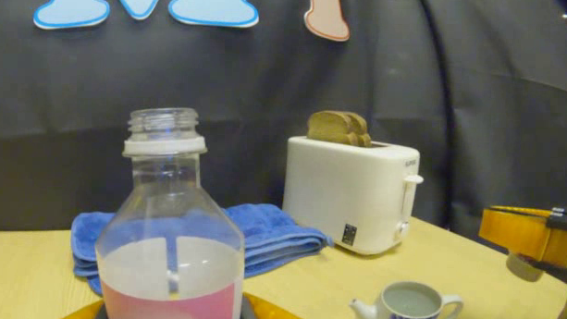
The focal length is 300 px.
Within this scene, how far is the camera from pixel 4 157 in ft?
0.939

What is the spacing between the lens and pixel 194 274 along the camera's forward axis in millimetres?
90

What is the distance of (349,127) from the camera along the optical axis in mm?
446

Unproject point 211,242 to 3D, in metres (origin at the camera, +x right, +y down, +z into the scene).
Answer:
(-0.024, 0.033, 0.098)

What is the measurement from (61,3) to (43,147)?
0.266 metres

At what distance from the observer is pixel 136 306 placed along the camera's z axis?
0.269 feet

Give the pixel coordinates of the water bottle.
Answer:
(170,266)

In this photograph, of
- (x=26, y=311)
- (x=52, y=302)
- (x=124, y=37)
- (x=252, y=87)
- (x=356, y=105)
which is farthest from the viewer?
(x=356, y=105)

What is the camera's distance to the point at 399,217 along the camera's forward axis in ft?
1.375

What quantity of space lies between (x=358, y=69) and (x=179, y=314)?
0.656 meters

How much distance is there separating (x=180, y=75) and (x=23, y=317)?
430 millimetres

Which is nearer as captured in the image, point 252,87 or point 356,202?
point 356,202

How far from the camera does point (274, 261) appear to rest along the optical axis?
0.375 m

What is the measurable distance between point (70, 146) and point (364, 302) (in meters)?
0.464

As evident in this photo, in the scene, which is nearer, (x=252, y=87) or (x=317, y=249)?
(x=317, y=249)

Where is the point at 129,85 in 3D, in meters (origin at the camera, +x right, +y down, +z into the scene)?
(-0.217, -0.129, 0.379)

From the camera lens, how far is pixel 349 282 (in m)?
0.349

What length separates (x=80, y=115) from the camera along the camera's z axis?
34.5 cm
